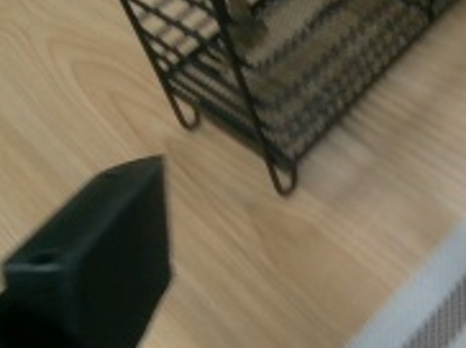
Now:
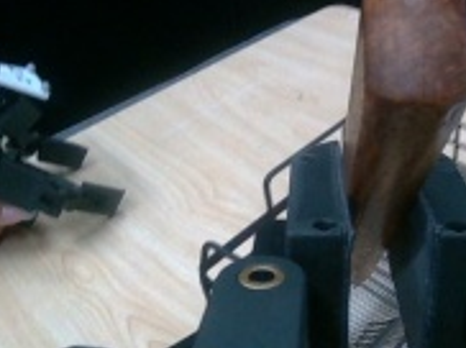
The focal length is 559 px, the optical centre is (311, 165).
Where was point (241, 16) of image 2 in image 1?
out of view
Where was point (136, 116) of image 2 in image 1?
out of view
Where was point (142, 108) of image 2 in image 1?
out of view
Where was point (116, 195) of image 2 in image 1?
out of view
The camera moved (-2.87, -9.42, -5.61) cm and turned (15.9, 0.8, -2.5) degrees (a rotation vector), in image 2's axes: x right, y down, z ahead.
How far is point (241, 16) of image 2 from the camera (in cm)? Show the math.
Match in image 1: out of view, so can't triangulate
Estimated depth ≈ 147.5 cm
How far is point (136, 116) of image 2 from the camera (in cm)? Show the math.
Match in image 1: out of view, so can't triangulate
Estimated depth ≈ 59.8 cm
